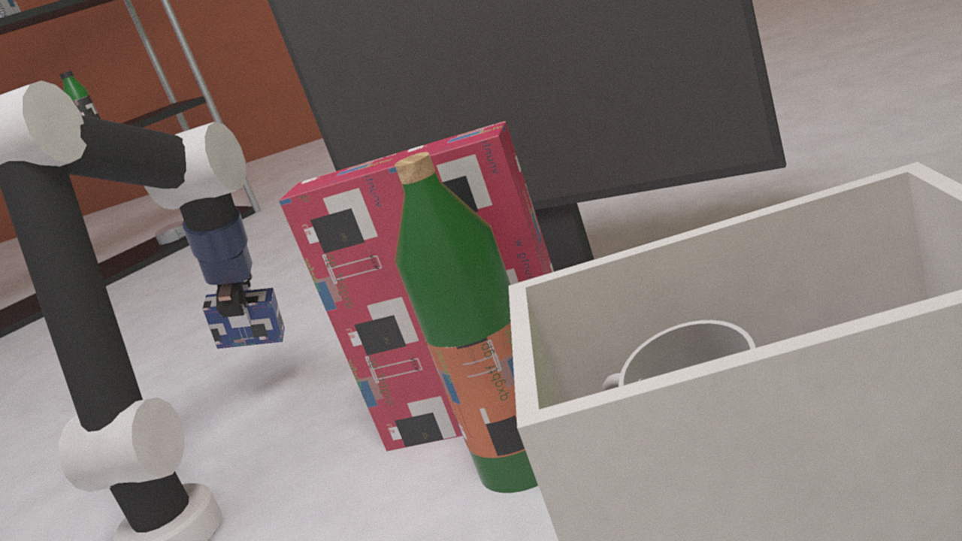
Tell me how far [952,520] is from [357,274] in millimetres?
548

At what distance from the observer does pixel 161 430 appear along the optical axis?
850 mm

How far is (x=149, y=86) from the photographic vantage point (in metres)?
3.168

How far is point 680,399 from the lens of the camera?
442 millimetres

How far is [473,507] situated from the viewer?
77.8 cm

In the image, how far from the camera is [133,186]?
10.889 feet

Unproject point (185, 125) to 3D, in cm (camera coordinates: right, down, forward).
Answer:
(-83.4, -41.0, 242.0)

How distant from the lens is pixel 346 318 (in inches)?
33.95

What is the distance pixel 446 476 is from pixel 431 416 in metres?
0.076

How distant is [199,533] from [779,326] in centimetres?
59.5

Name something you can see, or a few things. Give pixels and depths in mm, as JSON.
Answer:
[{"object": "box", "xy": [259, 316], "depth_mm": 1106}, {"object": "bottle", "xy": [464, 319], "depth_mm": 716}]

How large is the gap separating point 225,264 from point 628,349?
0.579 metres

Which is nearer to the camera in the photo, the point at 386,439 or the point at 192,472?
the point at 386,439

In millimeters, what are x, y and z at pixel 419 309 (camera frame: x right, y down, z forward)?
(-52, 34, 731)

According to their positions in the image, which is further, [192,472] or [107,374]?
[192,472]

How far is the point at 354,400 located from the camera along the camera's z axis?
1061mm

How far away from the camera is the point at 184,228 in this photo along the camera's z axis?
1.007 meters

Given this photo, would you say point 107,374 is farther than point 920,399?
Yes
